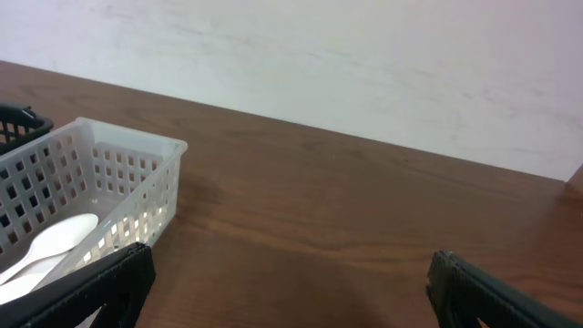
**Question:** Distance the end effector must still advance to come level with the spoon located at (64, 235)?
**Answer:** The forward distance from the fingertips along the tool axis to the spoon located at (64, 235) is 15.3 cm.

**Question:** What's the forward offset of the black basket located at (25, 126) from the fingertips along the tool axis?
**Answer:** Projected onto the approach axis, the distance from the fingertips to the black basket located at (25, 126) comes to 21.1 cm.

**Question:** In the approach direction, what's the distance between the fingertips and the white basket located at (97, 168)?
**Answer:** The approach-axis offset between the TCP and the white basket located at (97, 168) is 22.3 cm.

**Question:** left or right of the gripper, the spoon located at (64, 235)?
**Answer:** In this image, the spoon located at (64, 235) sits on the gripper's left.

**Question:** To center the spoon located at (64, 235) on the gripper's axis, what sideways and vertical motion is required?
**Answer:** Aligning the claw with the spoon located at (64, 235) in the gripper's own frame takes 21.6 cm left and 10.9 cm down.

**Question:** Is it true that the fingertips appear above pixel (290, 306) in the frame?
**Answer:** Yes.

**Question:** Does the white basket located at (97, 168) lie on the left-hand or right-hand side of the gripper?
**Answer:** Compared with the jaws, the white basket located at (97, 168) is off to the left.

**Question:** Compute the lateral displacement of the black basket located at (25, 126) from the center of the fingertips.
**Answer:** The off-center distance of the black basket located at (25, 126) from the gripper centerline is 26.8 cm left.

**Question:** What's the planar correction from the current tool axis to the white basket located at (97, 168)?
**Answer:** In the gripper frame, pointing the fingers straight at the white basket located at (97, 168) calls for a shift of 21.6 cm left and 7.1 cm down.

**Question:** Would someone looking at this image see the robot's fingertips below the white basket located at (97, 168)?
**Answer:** Yes.

